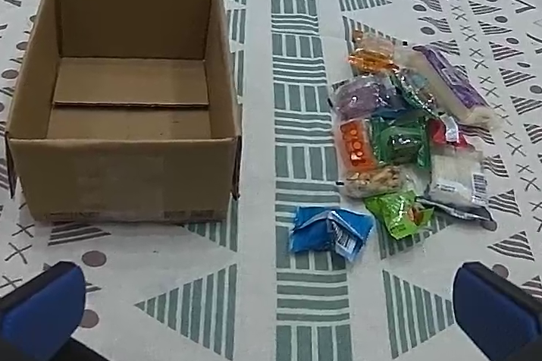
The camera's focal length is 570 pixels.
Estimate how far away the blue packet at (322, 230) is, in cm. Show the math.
True size ≈ 6.0 cm
Endpoints: (292, 227), (369, 237)
Apparent size = √((369 - 292)² + (237 - 227)²) = 78 px
Distance from the camera = focal length × true size / apparent size = 570 × 6.0 / 78 = 43.8 cm
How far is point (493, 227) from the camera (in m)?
0.47
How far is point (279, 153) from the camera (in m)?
0.49
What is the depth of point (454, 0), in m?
0.72
